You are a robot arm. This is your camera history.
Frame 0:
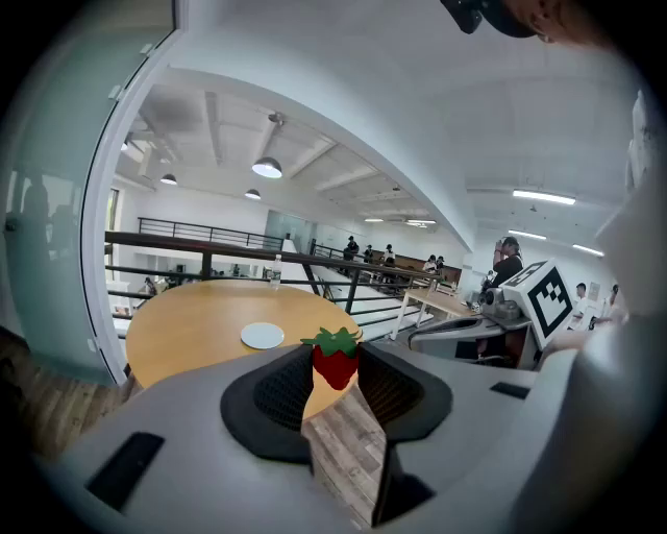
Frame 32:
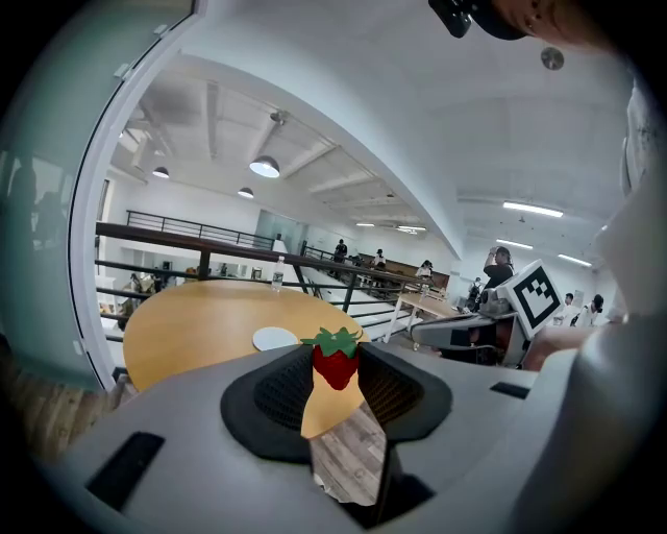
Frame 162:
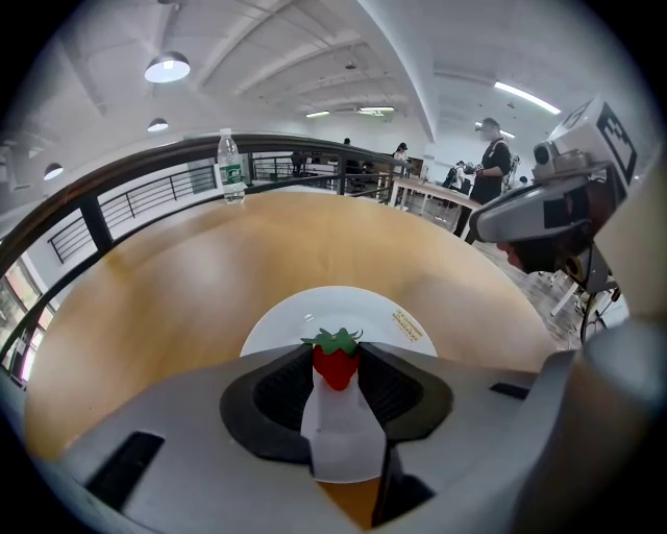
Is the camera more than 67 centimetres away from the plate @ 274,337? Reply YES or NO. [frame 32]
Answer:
NO
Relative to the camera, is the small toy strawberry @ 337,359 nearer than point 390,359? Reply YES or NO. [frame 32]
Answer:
NO
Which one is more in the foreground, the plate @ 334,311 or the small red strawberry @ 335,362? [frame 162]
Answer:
the small red strawberry
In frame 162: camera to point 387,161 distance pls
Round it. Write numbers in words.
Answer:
one hundred sixty-eight centimetres
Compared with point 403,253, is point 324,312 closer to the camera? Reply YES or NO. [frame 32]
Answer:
YES
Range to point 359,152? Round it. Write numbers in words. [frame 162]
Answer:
one hundred eleven centimetres
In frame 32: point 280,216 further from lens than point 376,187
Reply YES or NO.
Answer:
YES
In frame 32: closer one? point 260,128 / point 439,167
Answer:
point 439,167
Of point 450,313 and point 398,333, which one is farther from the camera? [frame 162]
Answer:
point 450,313
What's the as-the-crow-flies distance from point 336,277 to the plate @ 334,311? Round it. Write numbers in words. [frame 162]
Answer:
six centimetres
